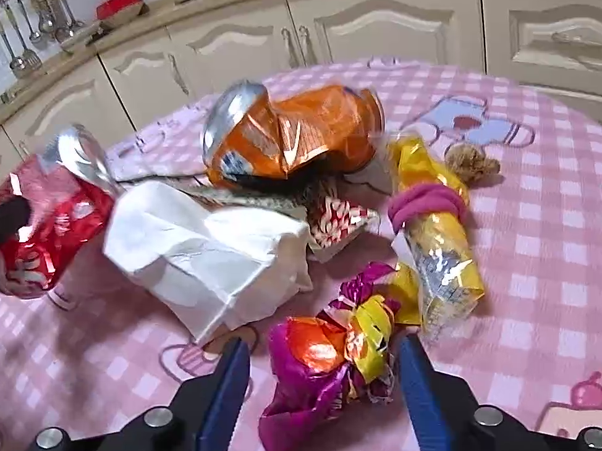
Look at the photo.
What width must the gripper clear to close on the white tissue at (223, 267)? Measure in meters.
Something like 0.056 meters.

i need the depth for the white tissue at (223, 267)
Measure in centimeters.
Roughly 14.1 centimeters from the viewpoint.

